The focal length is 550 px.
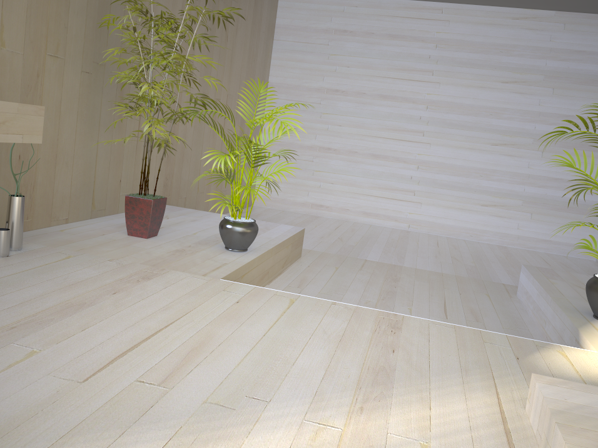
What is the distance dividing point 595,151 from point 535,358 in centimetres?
545

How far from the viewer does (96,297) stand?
2380 millimetres

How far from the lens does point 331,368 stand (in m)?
1.97

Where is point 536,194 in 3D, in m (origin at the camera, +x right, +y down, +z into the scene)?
(3.04, -0.39, 7.07)

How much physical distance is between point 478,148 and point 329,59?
2310mm

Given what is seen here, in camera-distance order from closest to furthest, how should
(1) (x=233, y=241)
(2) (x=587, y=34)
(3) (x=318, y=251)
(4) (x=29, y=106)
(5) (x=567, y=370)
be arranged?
(5) (x=567, y=370) → (4) (x=29, y=106) → (1) (x=233, y=241) → (3) (x=318, y=251) → (2) (x=587, y=34)

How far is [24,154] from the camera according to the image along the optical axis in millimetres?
3269

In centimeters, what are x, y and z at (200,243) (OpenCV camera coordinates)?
(-66, 13, 372)

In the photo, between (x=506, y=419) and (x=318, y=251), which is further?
(x=318, y=251)

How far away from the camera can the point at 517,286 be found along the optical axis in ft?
16.1

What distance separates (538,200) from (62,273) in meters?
6.11

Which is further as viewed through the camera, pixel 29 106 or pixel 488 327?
pixel 488 327

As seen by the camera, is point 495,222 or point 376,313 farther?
point 495,222

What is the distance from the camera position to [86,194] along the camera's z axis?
395 cm

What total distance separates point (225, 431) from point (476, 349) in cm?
129

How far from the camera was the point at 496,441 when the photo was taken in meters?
1.62

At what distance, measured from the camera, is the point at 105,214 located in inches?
167

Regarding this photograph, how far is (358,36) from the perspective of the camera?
24.0 ft

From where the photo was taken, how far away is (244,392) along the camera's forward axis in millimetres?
1710

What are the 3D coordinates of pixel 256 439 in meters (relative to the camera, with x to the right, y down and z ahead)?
(-0.11, 0.56, 1.46)

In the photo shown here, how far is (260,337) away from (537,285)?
98.4 inches

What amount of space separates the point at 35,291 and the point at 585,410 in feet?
6.83

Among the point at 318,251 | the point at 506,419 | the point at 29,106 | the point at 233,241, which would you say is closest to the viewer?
the point at 506,419
